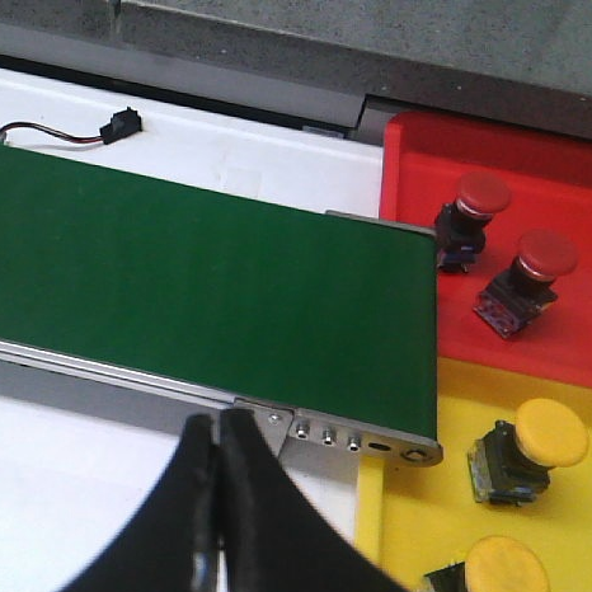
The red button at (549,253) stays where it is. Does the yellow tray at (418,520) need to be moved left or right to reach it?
Right
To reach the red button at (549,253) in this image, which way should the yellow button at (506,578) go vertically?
Up
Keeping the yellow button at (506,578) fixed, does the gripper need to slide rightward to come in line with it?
Yes
